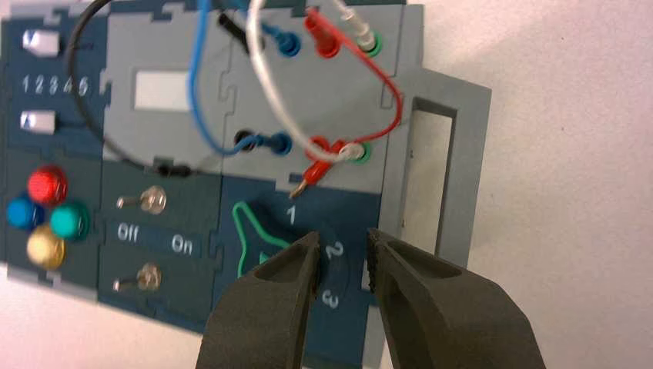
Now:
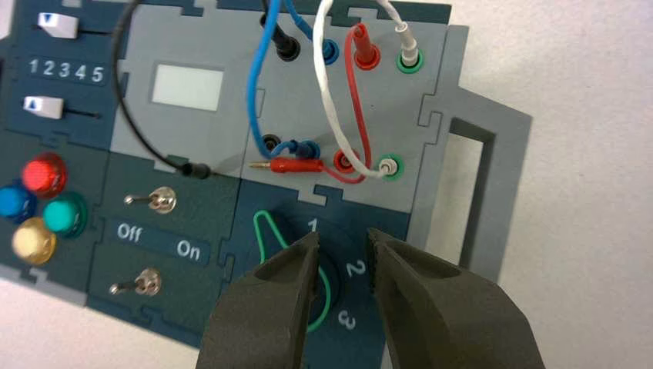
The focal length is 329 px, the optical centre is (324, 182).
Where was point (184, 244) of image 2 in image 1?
[177, 239]
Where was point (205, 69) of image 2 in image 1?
[180, 72]
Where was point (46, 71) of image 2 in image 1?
[37, 90]
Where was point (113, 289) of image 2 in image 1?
[116, 283]
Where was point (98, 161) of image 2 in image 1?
[94, 168]
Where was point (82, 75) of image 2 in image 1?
[69, 90]
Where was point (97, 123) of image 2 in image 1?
[88, 133]
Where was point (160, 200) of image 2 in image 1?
[151, 200]
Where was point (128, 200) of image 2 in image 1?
[119, 204]
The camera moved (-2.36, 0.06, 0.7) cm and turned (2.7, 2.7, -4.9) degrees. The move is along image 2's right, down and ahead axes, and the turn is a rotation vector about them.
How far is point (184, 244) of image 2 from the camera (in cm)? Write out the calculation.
Match in image 1: (177, 239)
Lens distortion: small
Without the rotation = (177, 239) rotated by (-2.7, -2.7, 4.9) degrees = (151, 243)
Shift in x = 151 - 184 = -33 px
Pixels from centre = 151 - 324 = -173 px
Depth = (focal length × move right - pixels from centre × move ahead) / shift = (329 × (-2.36) - (-173) × 0.7) / (-33) = (-776.44 - (-121.1)) / (-33) = -655.34 / (-33) = 19.9 cm
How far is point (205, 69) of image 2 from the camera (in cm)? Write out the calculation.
Match in image 1: (180, 72)
Lens distortion: small
Without the rotation = (180, 72) rotated by (-2.7, -2.7, 4.9) degrees = (173, 74)
Shift in x = 173 - 205 = -32 px
Pixels from centre = 173 - 324 = -151 px
Depth = (focal length × move right - pixels from centre × move ahead) / shift = (329 × (-2.36) - (-151) × 0.7) / (-32) = (-776.44 - (-105.7)) / (-32) = -670.74 / (-32) = 21.0 cm
